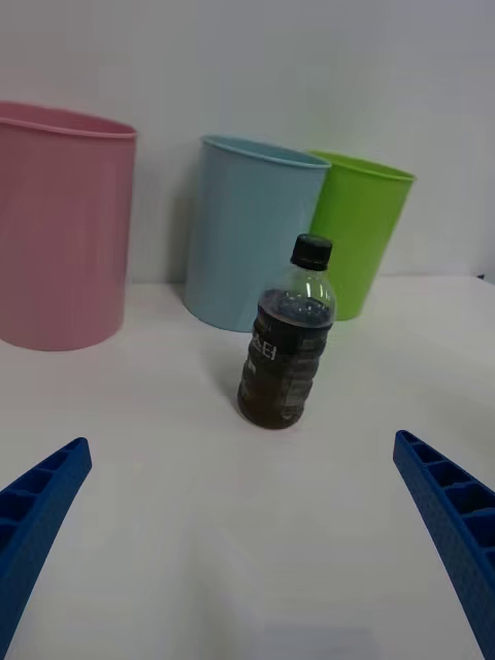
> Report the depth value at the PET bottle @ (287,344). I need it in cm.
34.5
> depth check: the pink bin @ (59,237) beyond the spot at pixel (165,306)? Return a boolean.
False
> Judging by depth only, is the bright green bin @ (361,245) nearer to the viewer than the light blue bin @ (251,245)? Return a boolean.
False
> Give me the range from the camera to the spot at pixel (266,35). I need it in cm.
50.7
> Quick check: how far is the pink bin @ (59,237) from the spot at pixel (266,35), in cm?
37.4
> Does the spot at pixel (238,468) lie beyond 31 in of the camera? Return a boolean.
False
